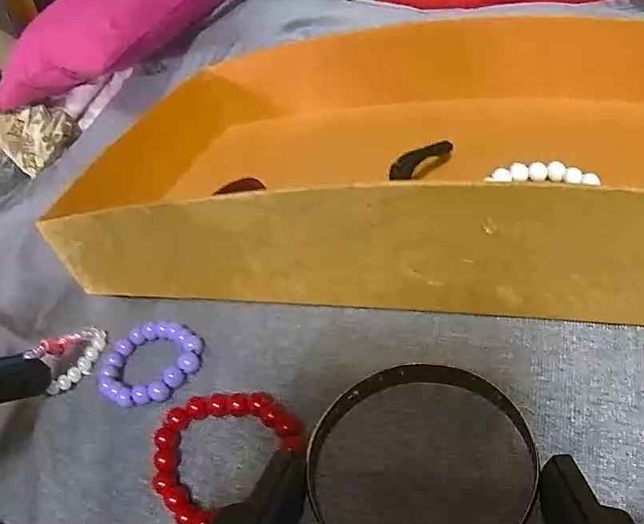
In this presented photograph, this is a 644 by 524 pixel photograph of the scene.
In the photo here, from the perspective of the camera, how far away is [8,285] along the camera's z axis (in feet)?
1.196

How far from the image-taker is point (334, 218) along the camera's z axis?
171 millimetres

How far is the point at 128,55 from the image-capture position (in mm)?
485

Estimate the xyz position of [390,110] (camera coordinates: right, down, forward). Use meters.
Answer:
(0.045, -0.109, 0.337)

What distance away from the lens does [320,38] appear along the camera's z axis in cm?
32.9

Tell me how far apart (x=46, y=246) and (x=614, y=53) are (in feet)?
1.492

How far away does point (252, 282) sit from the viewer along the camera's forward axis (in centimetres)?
21.8

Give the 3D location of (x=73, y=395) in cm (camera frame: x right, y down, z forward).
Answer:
(-13.5, 6.4, 23.1)

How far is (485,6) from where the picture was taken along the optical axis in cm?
61.3

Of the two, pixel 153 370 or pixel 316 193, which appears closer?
pixel 316 193

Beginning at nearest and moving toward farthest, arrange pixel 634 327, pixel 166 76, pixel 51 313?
pixel 634 327 < pixel 51 313 < pixel 166 76

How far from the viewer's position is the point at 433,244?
163mm

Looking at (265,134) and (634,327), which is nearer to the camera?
(634,327)

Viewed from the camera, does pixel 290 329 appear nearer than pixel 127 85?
Yes

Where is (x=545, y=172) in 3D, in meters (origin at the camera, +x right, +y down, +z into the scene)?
(0.103, -0.045, 0.213)

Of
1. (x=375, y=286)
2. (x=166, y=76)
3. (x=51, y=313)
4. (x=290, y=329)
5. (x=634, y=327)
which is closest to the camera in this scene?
(x=634, y=327)

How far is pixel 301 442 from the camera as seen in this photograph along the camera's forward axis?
0.160 m

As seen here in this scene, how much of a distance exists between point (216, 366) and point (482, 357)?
113mm

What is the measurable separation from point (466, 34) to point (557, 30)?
0.192 feet

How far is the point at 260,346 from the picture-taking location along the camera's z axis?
208 millimetres

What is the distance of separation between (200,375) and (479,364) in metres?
0.119

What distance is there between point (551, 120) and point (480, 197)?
0.557 feet

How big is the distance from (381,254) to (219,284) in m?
0.090
